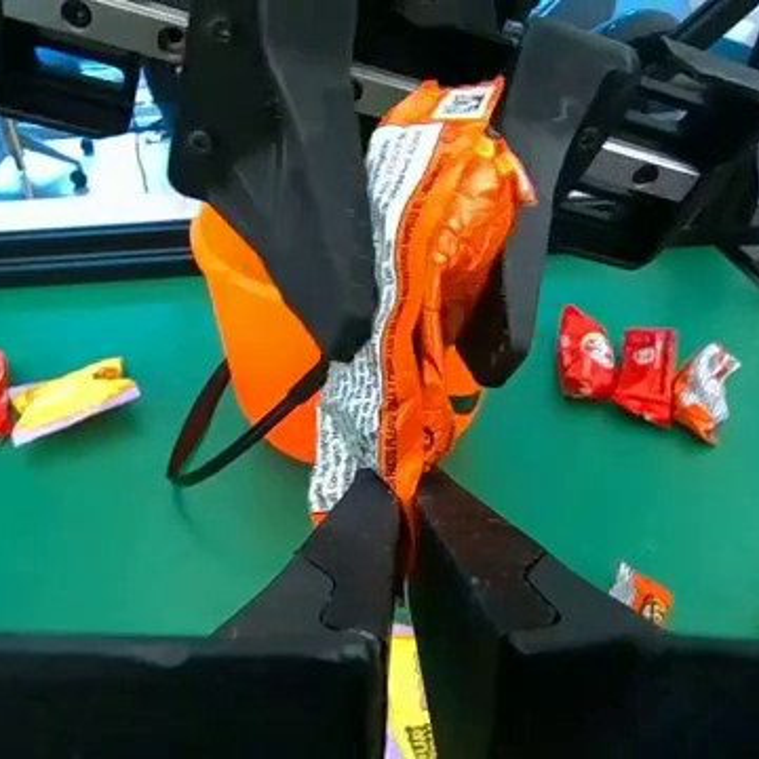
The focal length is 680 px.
Query: Is the yellow candy packet at pixel (57, 401) sitting left or right of the orange-red candy packet at pixel (587, 367) in the photo? Answer in JSON.
Result: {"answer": "left"}
Query: From this view, does the orange-red candy packet at pixel (587, 367) appear wider than 7 cm? Answer in JSON.
Result: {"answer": false}
